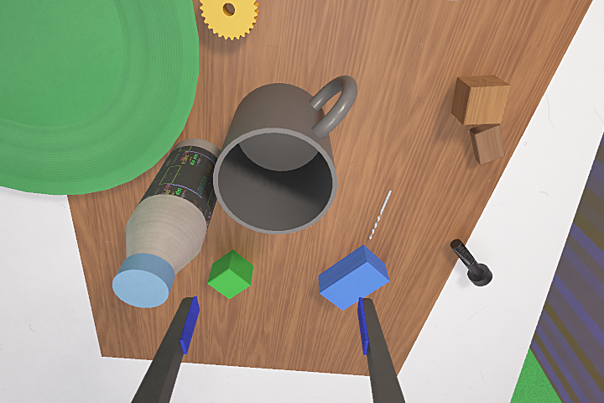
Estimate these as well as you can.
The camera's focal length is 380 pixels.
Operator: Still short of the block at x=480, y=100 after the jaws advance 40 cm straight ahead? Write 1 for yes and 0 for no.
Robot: 0
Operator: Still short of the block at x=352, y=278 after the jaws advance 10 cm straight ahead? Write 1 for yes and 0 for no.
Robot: 1
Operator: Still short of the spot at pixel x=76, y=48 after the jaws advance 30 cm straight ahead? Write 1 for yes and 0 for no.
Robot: 0
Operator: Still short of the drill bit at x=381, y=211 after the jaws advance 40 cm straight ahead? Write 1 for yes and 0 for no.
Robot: 0
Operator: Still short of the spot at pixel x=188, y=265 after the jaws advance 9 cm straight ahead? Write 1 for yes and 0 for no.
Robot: 1
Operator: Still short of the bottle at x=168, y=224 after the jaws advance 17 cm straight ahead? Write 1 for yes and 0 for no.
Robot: 0
